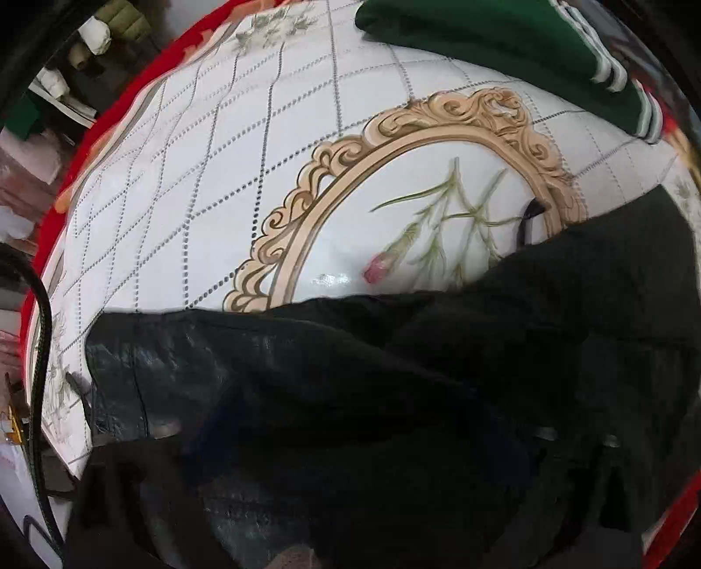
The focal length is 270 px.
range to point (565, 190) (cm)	13.5
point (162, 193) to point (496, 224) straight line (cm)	25.3
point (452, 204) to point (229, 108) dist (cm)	21.5
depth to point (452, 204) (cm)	14.3
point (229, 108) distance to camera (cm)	18.3
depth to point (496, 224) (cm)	13.8
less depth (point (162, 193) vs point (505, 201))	point (505, 201)
